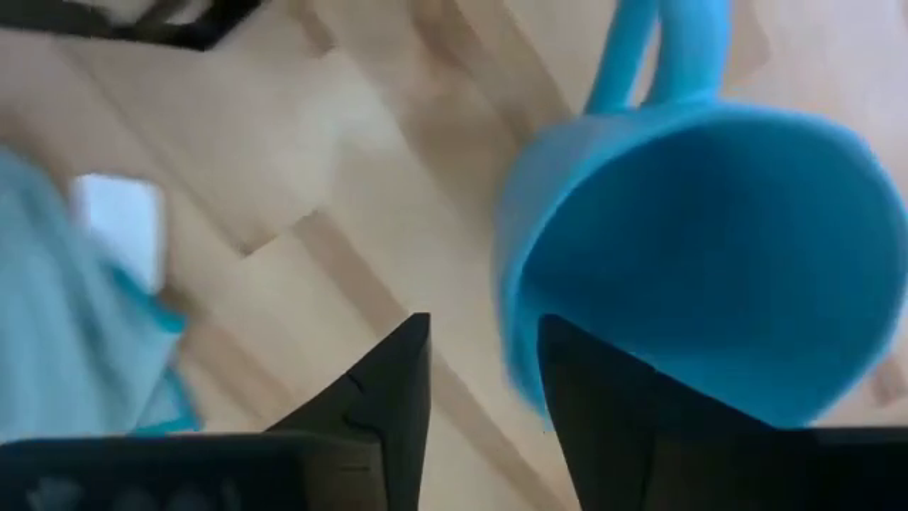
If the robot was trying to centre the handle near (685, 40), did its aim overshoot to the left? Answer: Yes.
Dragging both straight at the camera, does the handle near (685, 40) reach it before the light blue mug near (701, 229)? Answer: Yes.
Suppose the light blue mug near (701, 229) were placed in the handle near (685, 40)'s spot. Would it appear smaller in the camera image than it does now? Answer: No.
